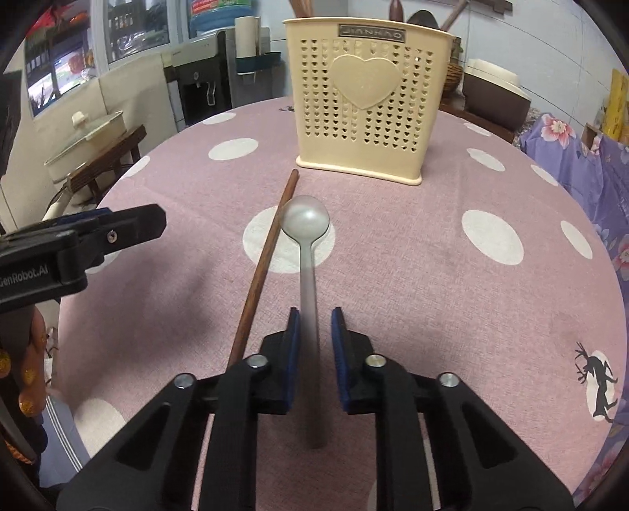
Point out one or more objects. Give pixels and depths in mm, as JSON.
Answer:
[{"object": "brown chopstick", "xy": [263, 263], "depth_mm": 152}, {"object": "round table", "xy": [393, 283], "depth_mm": 146}, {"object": "cream utensil holder", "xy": [365, 102], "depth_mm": 173}, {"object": "metal spoon", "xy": [307, 224], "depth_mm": 168}]

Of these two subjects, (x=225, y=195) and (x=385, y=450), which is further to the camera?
(x=225, y=195)

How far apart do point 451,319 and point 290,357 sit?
101 mm

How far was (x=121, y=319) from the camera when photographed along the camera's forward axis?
12.5 cm

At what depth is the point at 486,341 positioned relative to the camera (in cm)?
11.3

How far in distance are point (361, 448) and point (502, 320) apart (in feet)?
0.39

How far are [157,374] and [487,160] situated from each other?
0.45 meters

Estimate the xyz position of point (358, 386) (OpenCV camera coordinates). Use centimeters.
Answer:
(1.5, 4.5, 7.2)

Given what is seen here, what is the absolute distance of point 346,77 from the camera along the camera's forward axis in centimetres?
16.0

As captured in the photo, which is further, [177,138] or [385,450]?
[177,138]

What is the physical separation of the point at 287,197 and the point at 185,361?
0.15m

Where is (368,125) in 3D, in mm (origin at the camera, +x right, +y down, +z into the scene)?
(48, -116, 194)

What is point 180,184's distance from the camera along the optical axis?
0.770 feet

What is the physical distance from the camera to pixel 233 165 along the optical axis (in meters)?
0.25

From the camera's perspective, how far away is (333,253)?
163mm

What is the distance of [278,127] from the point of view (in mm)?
337

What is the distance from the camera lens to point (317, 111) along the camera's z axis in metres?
0.19

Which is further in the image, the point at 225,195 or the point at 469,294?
the point at 225,195
